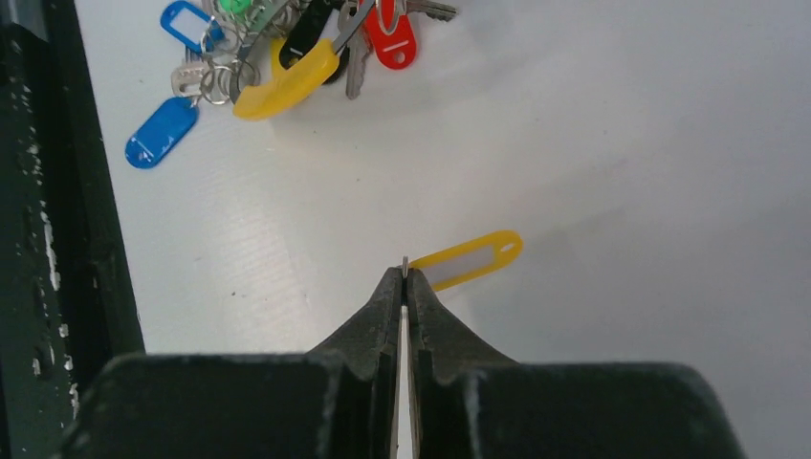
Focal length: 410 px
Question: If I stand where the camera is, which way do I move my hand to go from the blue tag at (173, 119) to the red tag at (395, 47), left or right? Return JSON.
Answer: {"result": "right"}

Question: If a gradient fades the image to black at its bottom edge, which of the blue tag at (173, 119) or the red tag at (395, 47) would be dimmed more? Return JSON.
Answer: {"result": "the blue tag"}

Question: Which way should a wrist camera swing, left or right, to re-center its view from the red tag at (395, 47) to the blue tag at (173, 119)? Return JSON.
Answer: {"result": "left"}

